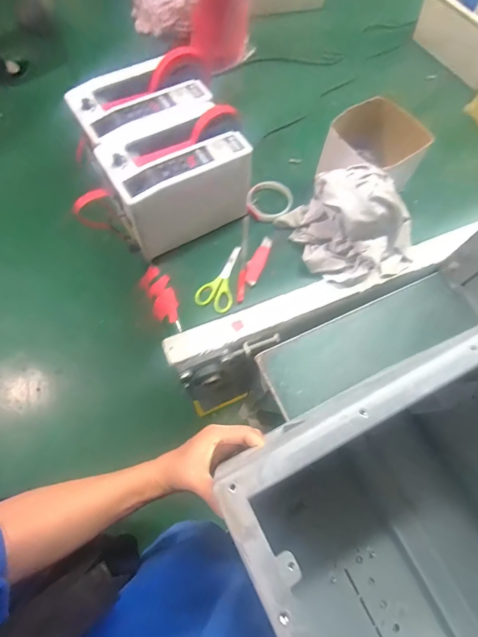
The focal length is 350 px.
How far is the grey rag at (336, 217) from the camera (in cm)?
58.1
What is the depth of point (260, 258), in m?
0.614
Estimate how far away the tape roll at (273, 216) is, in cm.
65.5
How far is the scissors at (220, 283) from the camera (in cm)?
60.1
